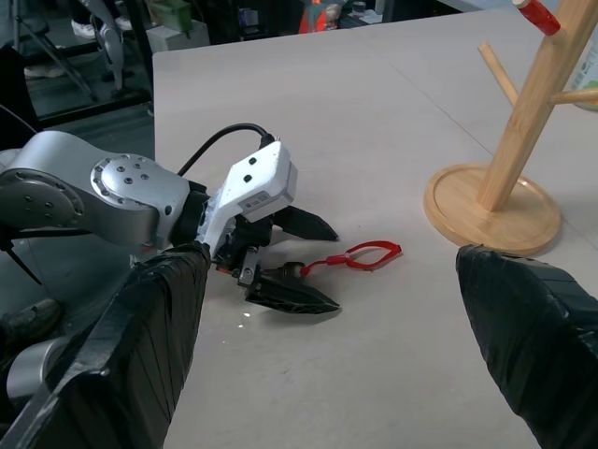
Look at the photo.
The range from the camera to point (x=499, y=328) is 8 cm.
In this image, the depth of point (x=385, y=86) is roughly 55 cm.
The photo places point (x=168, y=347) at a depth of 7 cm.
